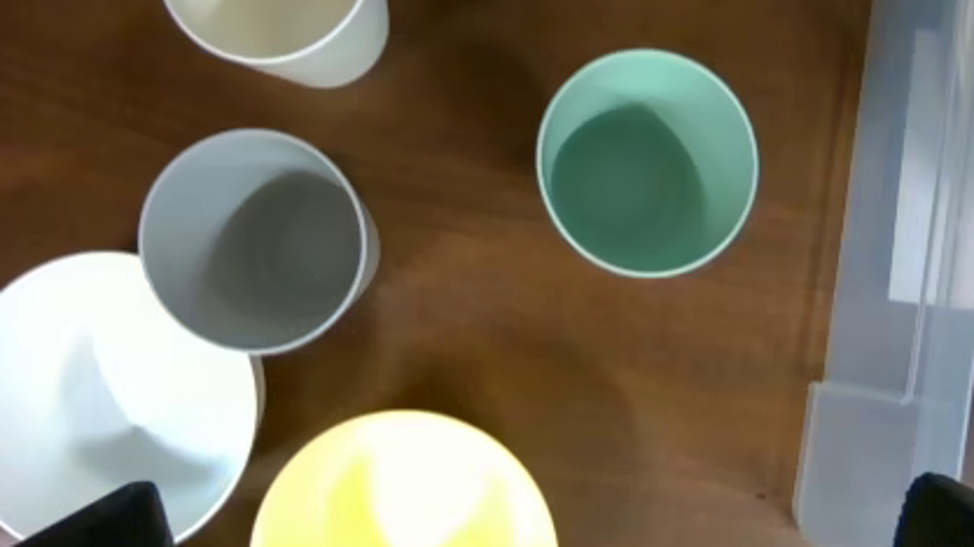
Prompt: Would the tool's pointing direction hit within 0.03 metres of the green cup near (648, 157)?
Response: No

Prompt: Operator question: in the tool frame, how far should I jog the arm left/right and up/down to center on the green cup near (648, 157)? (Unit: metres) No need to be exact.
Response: Right: 0.05 metres; down: 0.04 metres

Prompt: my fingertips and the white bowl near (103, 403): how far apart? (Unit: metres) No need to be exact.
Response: 0.31 metres

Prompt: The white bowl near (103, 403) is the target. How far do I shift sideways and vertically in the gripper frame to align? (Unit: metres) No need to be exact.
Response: Left: 0.19 metres; down: 0.13 metres

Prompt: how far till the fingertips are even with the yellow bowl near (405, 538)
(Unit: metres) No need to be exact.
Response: 0.18 metres

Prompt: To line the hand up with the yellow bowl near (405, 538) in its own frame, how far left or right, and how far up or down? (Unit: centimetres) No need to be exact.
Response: Left: 6 centimetres; down: 19 centimetres

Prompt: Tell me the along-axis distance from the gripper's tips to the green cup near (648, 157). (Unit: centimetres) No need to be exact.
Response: 25 centimetres

